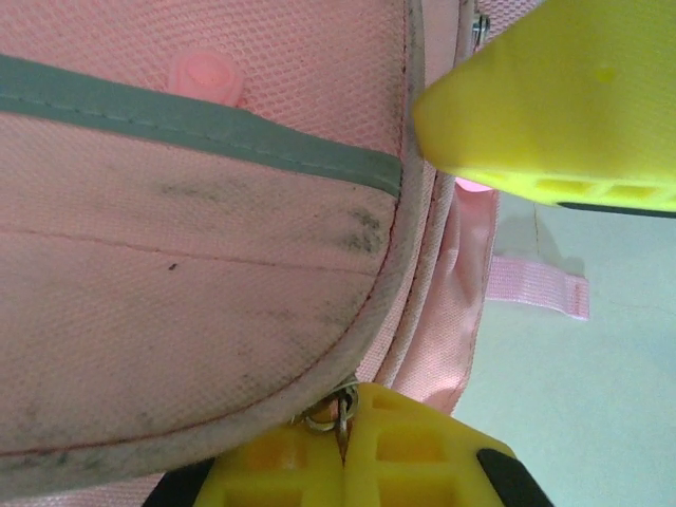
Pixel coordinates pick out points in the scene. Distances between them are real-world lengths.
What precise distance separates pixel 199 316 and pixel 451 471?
43 mm

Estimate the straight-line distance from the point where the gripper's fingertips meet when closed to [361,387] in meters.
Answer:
0.009

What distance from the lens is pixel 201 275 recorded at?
6.7cm

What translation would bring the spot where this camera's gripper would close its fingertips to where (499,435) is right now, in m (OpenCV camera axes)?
(0.084, 0.062, 0.125)

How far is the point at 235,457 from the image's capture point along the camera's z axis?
0.062 meters

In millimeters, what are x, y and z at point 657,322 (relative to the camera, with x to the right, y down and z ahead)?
(213, 46, 274)

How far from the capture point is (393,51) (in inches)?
3.62

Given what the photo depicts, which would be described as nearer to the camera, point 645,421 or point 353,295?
point 353,295

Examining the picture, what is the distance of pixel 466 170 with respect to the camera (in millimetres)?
80

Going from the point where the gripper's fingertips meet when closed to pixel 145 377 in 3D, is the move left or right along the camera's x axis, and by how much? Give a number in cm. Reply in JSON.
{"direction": "left", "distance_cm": 2.9}

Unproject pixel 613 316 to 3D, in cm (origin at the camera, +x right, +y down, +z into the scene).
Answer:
(17.5, 4.0, 26.2)

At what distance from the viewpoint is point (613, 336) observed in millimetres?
258

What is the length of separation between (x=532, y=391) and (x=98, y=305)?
0.767 ft

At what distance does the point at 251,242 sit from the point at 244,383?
0.023m

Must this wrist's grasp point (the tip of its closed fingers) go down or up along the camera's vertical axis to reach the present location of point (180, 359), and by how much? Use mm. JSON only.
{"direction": "up", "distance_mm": 19}

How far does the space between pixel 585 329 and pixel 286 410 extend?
0.250 meters

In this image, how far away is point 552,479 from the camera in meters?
0.225

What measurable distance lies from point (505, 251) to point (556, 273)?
0.127ft

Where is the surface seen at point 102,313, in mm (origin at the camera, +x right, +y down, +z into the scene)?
(-35, 9, 61)

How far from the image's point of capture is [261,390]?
0.061 metres

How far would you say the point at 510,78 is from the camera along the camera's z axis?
74 millimetres

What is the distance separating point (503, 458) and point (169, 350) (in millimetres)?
52

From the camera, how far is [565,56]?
2.73 inches

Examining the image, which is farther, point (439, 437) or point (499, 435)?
point (499, 435)
